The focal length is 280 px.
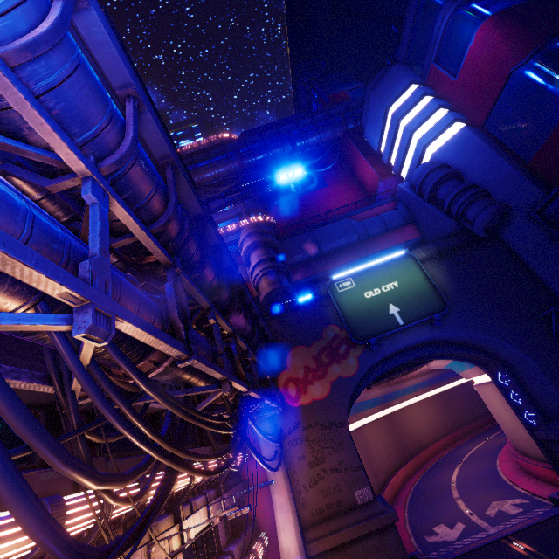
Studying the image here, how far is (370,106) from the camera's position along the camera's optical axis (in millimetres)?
34688

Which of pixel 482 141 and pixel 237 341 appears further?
pixel 482 141

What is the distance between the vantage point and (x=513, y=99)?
71.8 feet

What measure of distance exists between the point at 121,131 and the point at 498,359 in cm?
2686

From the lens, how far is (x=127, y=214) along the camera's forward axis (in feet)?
15.8

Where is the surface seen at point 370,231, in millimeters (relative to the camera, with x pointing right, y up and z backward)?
(8858, 4704, -27125)

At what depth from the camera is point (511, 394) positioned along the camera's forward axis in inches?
849

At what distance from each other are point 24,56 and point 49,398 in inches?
295

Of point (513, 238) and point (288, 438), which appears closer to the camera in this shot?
point (288, 438)

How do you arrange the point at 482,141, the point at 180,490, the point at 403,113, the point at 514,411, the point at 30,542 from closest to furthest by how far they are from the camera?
the point at 30,542, the point at 180,490, the point at 514,411, the point at 482,141, the point at 403,113

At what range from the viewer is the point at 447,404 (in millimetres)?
52156

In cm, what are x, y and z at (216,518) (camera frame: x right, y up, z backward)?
(-191, -719, -841)

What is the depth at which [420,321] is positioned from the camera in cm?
2008

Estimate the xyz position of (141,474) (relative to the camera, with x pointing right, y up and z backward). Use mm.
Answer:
(-2300, -3244, -4645)

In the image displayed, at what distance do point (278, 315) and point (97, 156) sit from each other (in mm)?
18997

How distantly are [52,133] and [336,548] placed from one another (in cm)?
2112

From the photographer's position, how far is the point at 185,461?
11.3 meters

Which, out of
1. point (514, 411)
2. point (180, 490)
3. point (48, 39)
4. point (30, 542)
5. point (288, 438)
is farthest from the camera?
point (514, 411)

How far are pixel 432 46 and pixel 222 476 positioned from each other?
39.9 metres

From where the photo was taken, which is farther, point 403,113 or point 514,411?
point 403,113

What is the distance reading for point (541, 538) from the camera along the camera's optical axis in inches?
630

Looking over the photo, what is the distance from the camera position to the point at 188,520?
10.6 meters

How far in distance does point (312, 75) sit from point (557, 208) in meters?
41.8
